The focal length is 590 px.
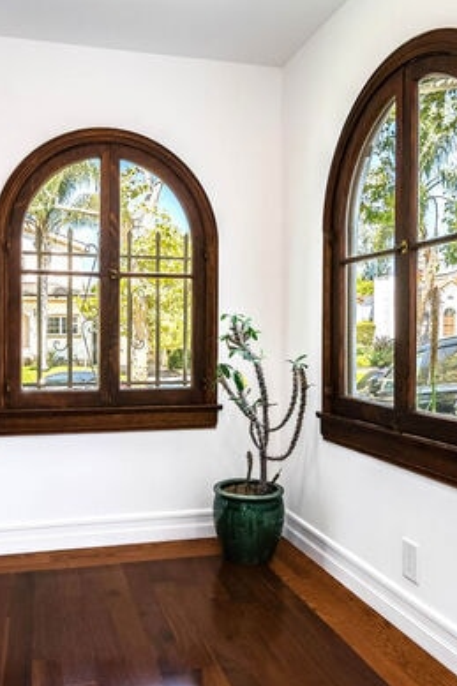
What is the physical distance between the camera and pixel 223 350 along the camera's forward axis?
330 cm

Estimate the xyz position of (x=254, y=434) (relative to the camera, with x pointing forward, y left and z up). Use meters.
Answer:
(3.20, -0.13, -0.50)

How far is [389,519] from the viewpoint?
2436 mm

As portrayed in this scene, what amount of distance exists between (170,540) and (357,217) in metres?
1.90

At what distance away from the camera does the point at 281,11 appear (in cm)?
284

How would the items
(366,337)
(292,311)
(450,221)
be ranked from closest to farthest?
(450,221) < (366,337) < (292,311)

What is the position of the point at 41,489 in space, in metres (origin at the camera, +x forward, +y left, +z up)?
(2.96, 0.97, -0.76)

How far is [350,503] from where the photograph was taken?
270 centimetres

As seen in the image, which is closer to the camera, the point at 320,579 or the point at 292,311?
the point at 320,579

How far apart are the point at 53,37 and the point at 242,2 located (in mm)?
962

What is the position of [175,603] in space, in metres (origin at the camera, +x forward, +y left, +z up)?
(2.43, 0.23, -1.10)

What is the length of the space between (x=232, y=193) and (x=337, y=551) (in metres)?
1.94

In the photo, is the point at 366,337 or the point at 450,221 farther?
the point at 366,337

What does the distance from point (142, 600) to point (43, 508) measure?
82cm

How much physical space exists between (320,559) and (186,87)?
256cm

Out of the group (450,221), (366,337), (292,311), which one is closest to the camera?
(450,221)

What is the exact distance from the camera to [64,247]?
3.03 meters

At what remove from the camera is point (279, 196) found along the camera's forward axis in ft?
11.2

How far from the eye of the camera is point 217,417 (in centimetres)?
327

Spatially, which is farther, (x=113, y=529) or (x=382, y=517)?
(x=113, y=529)

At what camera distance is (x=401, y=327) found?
7.90 ft

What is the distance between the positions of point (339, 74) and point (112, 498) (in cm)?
236

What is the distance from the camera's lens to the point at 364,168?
2747 millimetres
